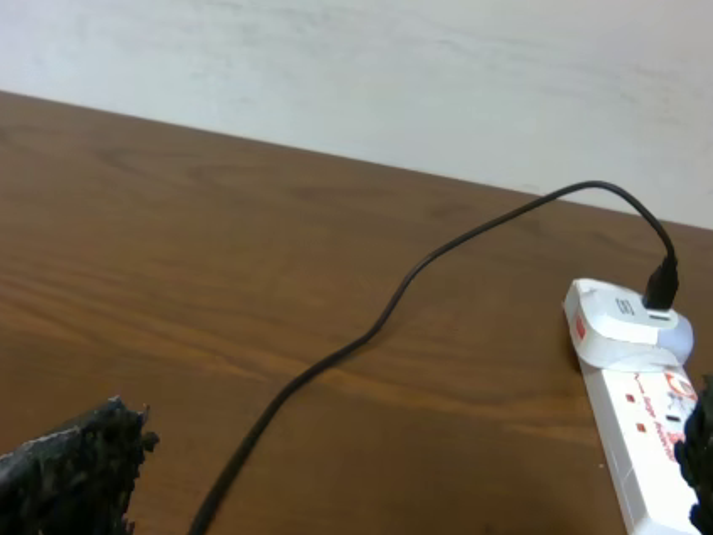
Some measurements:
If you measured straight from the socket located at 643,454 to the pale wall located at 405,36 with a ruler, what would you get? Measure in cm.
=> 43 centimeters
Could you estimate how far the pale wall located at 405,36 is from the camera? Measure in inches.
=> 21 inches
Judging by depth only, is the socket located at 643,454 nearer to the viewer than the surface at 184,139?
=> Yes
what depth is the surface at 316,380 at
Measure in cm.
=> 33 centimeters
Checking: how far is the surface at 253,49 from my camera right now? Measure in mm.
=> 568 millimeters
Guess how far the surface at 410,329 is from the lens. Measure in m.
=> 0.37 meters
